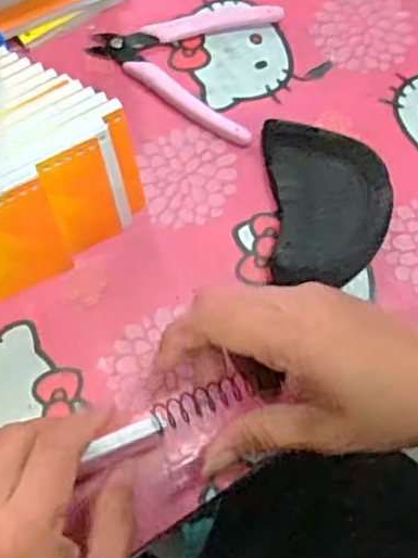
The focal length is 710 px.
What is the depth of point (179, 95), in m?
0.45
